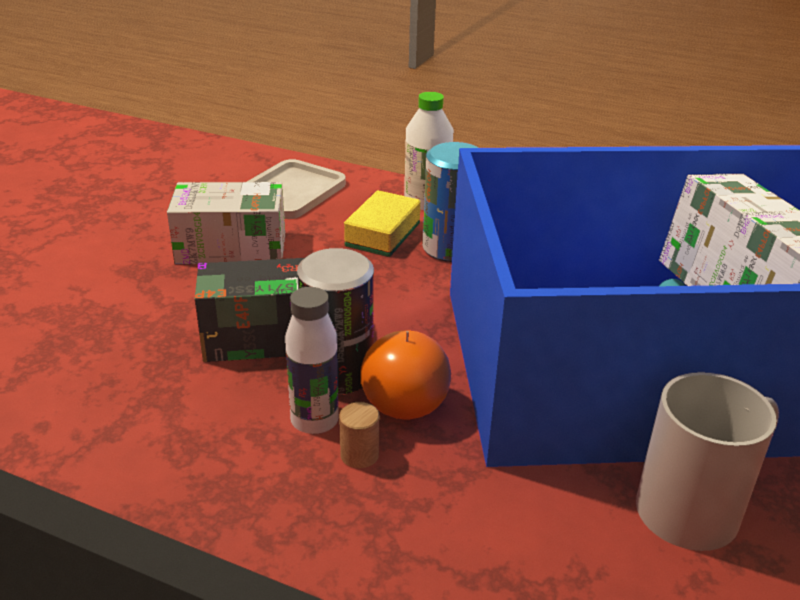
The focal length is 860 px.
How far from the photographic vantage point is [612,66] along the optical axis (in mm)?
3588

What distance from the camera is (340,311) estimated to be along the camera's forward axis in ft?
2.390

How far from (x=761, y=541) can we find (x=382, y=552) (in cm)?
28.9

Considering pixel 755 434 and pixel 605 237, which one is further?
pixel 605 237

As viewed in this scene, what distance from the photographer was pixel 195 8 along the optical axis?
416.8cm

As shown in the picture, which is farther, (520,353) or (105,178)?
(105,178)

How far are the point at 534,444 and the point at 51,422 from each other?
415 millimetres

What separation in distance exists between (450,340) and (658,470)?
0.912ft

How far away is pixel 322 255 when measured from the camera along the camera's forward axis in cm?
75.4

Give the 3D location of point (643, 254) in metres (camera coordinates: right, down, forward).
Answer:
(0.257, -0.048, 0.906)

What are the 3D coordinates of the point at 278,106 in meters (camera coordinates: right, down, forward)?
(-0.443, -0.706, 3.137)

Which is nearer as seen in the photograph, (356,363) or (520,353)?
(520,353)

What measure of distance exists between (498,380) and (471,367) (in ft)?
0.401

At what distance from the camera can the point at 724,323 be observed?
647 millimetres

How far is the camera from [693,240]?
2.689 ft

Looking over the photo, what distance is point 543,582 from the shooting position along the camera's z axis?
0.619 m

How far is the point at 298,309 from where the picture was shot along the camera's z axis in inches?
26.77
